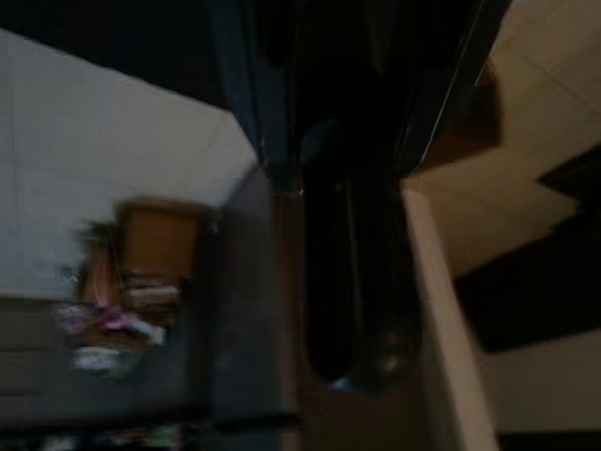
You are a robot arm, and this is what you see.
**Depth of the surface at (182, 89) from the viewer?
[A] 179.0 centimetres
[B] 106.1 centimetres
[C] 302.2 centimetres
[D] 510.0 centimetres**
[B] 106.1 centimetres

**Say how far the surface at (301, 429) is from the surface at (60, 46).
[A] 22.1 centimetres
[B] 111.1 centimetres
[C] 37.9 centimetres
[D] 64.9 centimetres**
[B] 111.1 centimetres

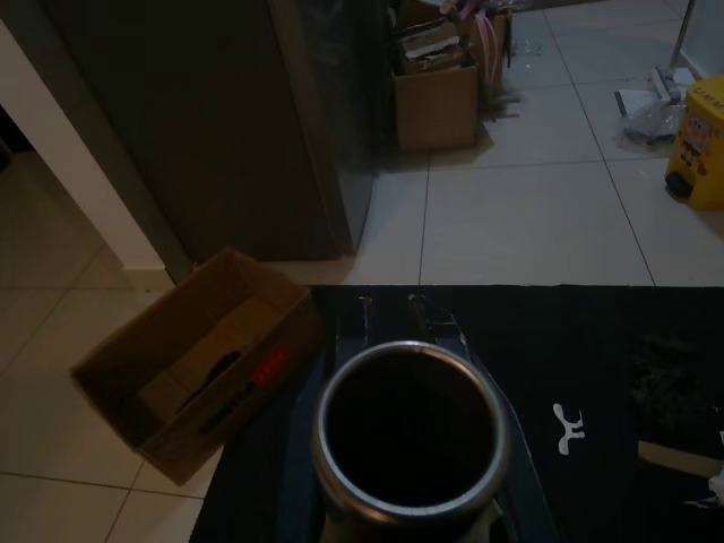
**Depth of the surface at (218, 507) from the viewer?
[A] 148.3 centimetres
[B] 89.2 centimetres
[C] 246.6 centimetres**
[B] 89.2 centimetres

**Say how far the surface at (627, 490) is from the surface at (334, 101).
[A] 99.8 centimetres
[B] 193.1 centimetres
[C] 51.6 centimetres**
[A] 99.8 centimetres

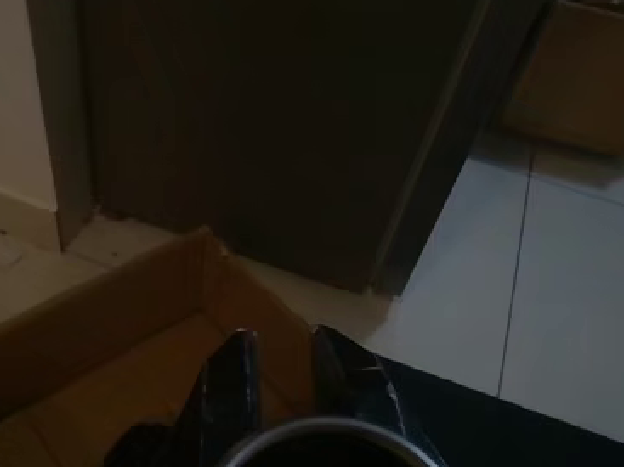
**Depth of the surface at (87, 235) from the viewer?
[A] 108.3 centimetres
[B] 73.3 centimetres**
[A] 108.3 centimetres

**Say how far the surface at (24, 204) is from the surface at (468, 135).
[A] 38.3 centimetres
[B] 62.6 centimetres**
[B] 62.6 centimetres

